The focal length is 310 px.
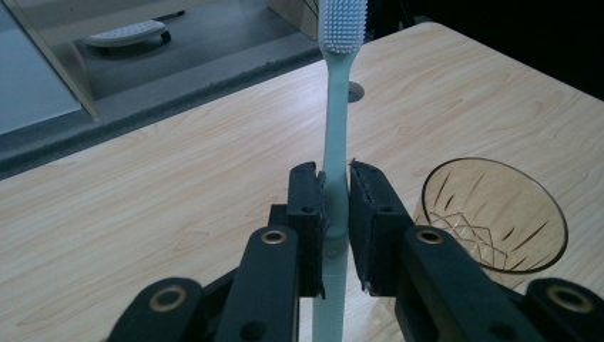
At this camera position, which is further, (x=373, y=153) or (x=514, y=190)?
(x=373, y=153)

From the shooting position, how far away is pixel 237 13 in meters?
1.995

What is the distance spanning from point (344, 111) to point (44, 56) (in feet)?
4.733

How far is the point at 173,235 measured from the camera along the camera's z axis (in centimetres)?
28.8

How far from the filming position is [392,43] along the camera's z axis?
1.641 ft

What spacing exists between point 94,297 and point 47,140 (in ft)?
4.309

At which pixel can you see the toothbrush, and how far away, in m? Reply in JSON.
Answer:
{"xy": [335, 136], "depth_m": 0.105}

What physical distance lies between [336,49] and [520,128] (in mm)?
361

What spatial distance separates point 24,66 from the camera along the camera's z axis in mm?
1100

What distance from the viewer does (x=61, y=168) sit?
350 mm

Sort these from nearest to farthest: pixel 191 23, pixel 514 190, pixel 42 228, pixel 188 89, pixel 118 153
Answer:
1. pixel 514 190
2. pixel 42 228
3. pixel 118 153
4. pixel 188 89
5. pixel 191 23

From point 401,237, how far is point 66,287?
30.1 centimetres

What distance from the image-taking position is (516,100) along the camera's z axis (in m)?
0.393

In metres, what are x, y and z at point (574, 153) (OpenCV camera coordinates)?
(0.296, -0.019, 0.331)

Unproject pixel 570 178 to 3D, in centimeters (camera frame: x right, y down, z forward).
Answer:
(27.3, 0.9, 31.0)

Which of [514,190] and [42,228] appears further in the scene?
[42,228]

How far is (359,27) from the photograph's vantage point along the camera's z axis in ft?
0.313

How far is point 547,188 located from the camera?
0.302 metres
